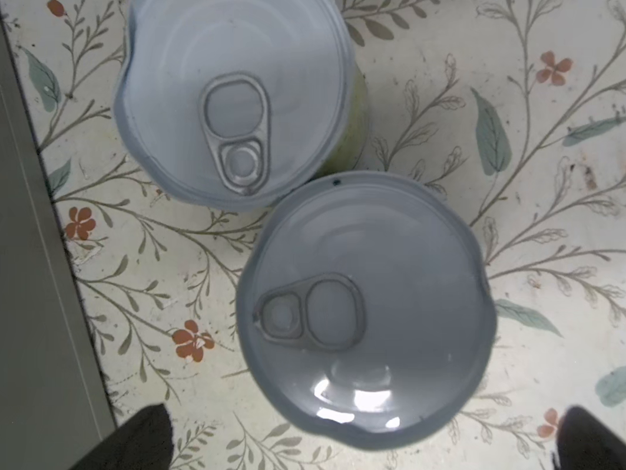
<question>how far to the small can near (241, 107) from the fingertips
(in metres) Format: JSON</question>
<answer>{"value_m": 0.088}</answer>
